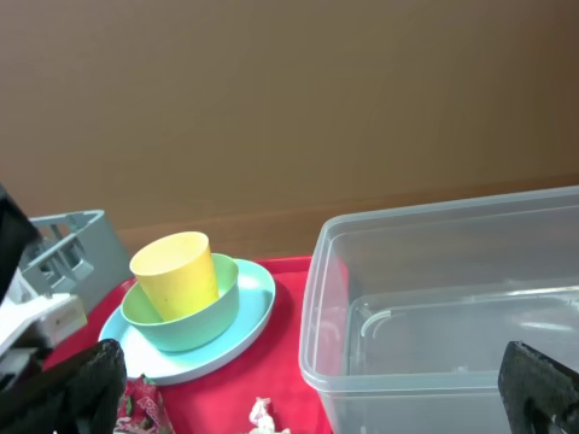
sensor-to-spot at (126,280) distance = 523 millimetres
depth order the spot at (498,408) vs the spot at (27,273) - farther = the spot at (27,273)
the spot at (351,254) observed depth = 355 millimetres
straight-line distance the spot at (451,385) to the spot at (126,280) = 447 millimetres
